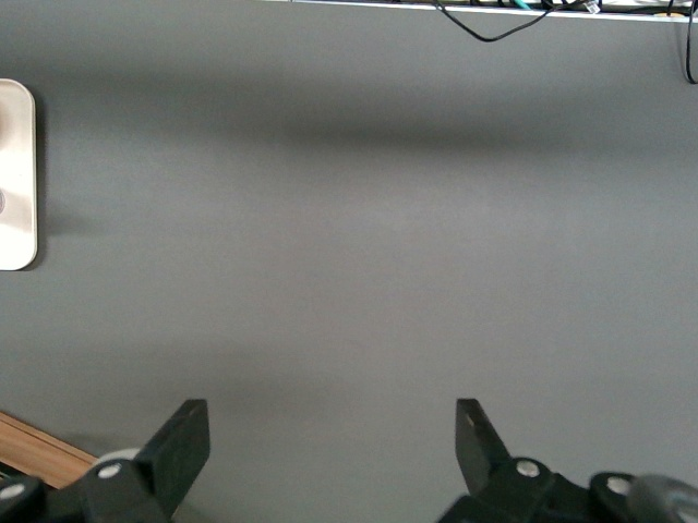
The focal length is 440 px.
how far away is the spot at pixel x=293, y=494 from the spot at pixel x=260, y=352
Give it in cm. Number only.
Answer:
22.0
Estimate depth: the spot at pixel x=563, y=92. Give it in cm. Number only.
Answer:
60.6
depth from camera for the spot at pixel x=146, y=121
Give it in cm. Number only.
Answer:
58.8
What's the distance from my viewpoint to the spot at pixel x=260, y=352? Give it in cm. Number only.
Answer:
61.6
From this vantage point, how far off is the spot at pixel x=216, y=38? Give it in cm. Number only.
Answer:
58.6
The spot at pixel x=293, y=494 — depth? Give it in cm. Number only.
Answer:
64.1
What's the depth to the spot at pixel x=346, y=380? Give it in cm. Number only.
Answer:
62.3
Compute the depth of the spot at pixel x=361, y=223 in camera coordinates. Give it in cm. Number only.
Answer:
60.7
